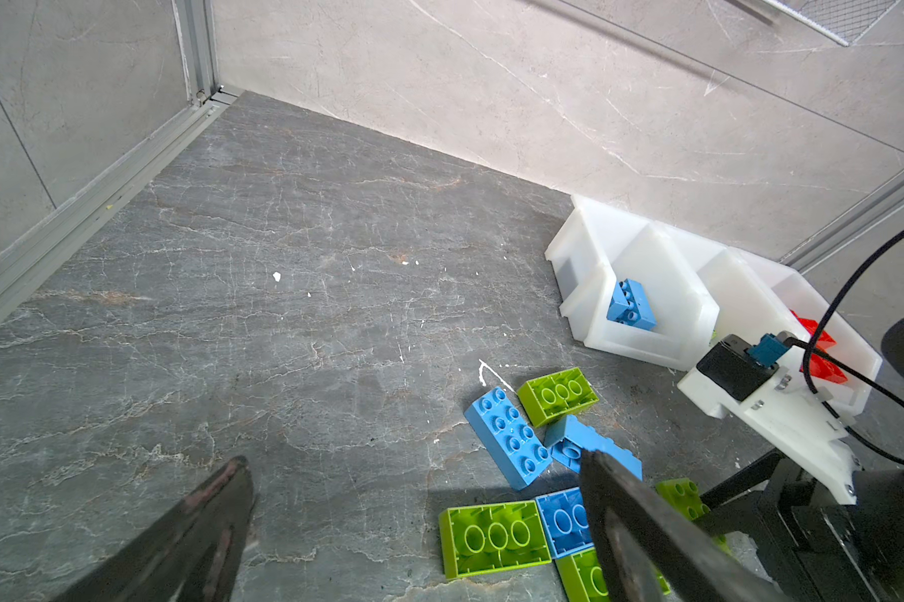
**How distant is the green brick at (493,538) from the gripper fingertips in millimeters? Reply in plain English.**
Roughly 161 mm.

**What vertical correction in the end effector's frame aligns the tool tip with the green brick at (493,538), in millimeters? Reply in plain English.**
In the gripper's own frame, the vertical correction needed to align with the green brick at (493,538) is 141 mm down.

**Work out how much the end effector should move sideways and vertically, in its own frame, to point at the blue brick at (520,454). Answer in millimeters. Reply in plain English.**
To center the blue brick at (520,454) on the tool axis, the gripper moves 76 mm to the right and 129 mm down.

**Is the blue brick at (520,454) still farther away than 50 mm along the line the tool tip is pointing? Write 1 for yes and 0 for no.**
1

